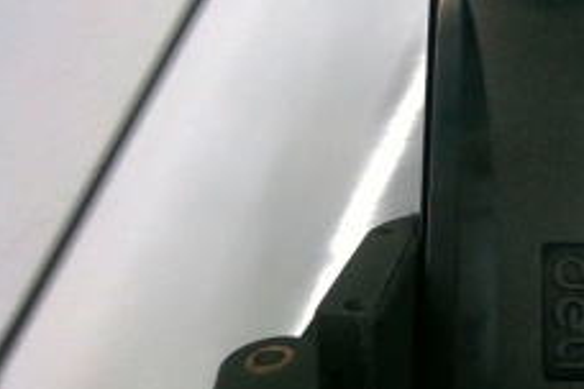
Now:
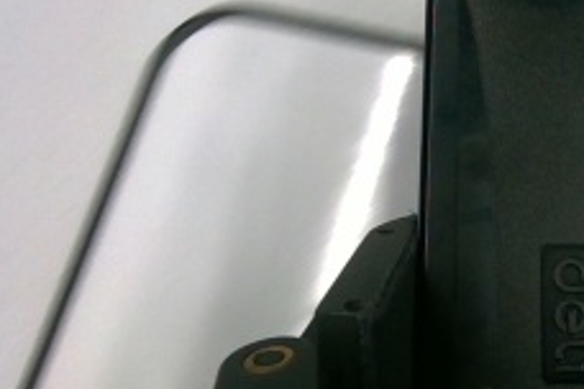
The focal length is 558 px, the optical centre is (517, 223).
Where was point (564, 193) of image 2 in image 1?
moved
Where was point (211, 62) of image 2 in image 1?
out of view
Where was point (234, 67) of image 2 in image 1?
out of view
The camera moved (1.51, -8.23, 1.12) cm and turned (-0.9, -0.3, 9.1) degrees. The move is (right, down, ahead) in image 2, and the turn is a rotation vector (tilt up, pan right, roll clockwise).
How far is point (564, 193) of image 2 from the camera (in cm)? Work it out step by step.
In image 1: it moved, so can't triangulate
Depth by eye ≈ 8.3 cm
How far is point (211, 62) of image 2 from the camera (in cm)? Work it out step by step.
In image 1: out of view, so can't triangulate
Depth by eye ≈ 13.5 cm
